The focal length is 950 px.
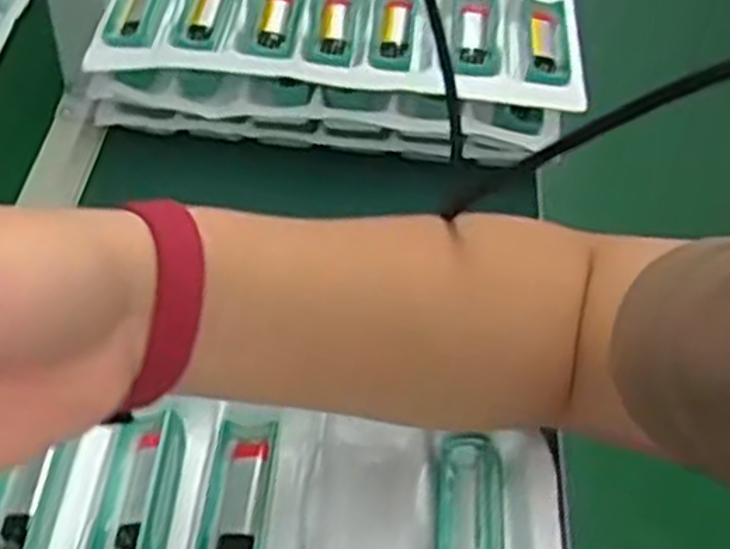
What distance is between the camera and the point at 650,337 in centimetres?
36.2

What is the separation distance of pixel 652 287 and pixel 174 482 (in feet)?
0.735

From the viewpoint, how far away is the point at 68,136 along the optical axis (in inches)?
25.92

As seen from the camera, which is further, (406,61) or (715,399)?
(406,61)

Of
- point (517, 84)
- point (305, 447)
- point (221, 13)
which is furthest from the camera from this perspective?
point (221, 13)

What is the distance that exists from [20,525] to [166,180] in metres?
0.322

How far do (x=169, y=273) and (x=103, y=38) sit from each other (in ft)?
1.204

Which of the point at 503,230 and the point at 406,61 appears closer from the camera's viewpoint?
the point at 503,230

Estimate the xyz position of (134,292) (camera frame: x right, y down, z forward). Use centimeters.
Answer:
(-6.9, 0.5, 28.0)

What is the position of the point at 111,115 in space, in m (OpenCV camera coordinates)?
(-0.171, -0.107, 0.629)

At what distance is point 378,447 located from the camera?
0.467m

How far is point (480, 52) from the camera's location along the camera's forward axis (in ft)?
2.037

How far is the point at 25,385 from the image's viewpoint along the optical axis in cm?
26.7

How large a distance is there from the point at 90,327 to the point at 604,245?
253 mm

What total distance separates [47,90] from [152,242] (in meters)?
0.535

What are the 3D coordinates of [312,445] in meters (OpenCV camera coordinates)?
(-0.026, 0.082, 0.463)

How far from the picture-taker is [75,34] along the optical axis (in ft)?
2.095

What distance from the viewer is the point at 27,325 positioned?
0.256m

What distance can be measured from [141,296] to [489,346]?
166mm

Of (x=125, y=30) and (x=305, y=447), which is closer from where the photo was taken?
(x=305, y=447)

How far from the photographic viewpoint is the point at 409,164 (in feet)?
2.166

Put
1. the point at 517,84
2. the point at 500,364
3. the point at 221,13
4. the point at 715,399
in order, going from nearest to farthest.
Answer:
the point at 715,399 < the point at 500,364 < the point at 517,84 < the point at 221,13

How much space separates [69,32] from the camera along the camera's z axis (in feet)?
2.097
